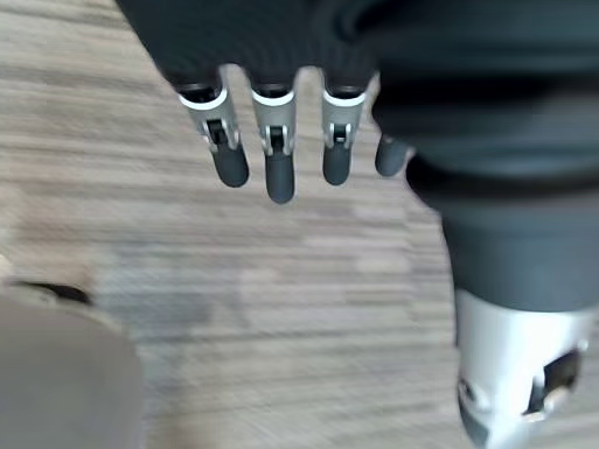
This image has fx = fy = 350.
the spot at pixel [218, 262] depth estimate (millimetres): 571
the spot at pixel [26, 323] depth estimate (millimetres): 167
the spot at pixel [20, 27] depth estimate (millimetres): 605
